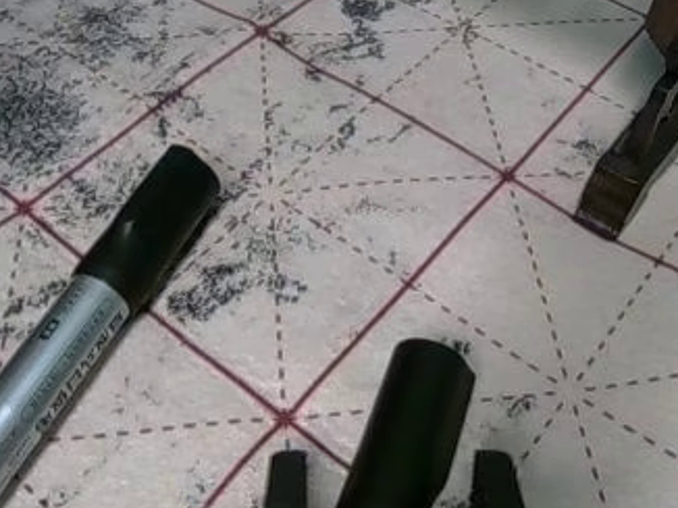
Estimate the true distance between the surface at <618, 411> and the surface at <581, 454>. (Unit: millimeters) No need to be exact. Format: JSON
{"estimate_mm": 16}
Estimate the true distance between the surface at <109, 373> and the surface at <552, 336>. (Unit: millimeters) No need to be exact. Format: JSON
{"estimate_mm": 112}
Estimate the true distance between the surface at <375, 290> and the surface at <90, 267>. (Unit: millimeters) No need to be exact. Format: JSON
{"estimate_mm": 73}
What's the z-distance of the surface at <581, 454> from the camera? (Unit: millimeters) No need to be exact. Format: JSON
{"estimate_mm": 192}
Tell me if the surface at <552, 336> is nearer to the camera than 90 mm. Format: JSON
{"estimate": false}
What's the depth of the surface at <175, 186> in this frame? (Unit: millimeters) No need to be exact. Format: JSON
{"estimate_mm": 218}
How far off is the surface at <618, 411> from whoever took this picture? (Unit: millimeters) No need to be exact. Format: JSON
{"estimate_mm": 198}
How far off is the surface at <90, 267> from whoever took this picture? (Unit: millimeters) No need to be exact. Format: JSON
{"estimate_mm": 203}
